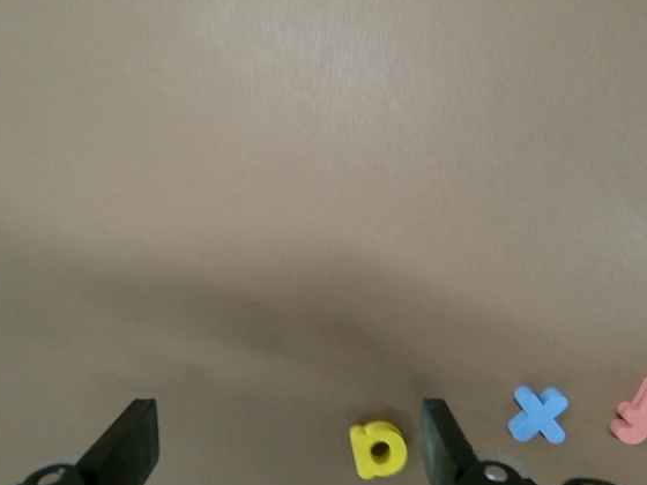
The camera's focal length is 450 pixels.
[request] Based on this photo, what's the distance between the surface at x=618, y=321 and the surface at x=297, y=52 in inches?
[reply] My estimate is 7.6 inches.
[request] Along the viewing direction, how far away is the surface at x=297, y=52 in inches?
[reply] Estimated at 7.5 inches.
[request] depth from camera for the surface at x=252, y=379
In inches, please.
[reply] About 8.4 inches.
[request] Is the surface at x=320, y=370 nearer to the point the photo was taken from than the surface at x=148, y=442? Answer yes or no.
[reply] No.
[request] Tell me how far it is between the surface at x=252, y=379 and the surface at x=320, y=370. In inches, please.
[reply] That's roughly 1.3 inches.
